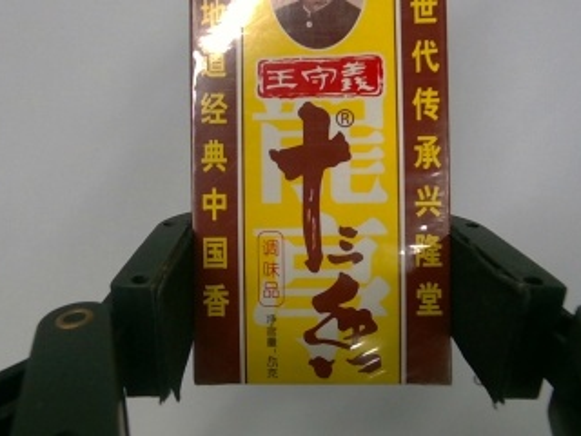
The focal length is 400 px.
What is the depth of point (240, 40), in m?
0.081
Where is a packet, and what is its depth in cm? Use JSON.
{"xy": [320, 204], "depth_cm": 8.0}
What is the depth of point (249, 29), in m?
0.081
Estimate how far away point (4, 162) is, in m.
0.194
